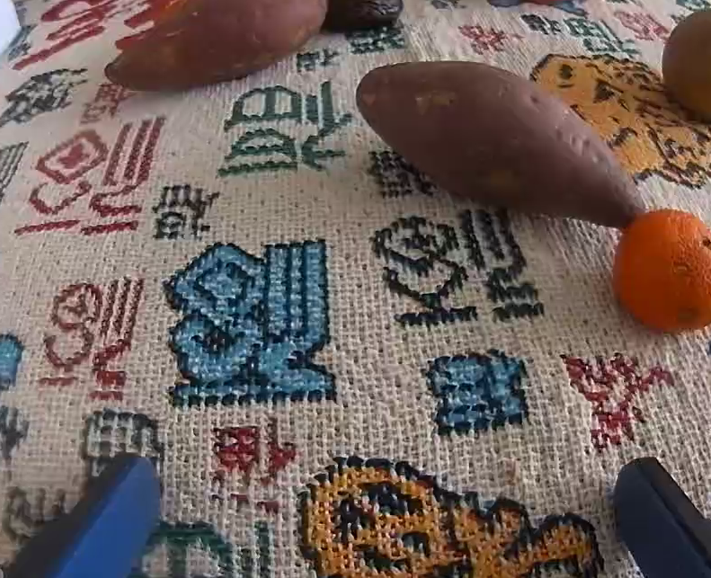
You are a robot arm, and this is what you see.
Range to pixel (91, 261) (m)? The camera is 0.153 m from pixel (91, 261).
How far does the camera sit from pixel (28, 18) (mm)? Looks like 292 mm.
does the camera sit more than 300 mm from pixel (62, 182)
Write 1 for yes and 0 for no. 0
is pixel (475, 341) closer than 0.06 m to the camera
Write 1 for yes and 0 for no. 0
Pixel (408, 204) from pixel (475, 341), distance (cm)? I get 5.0 cm.
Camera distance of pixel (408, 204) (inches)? About 6.3 in.
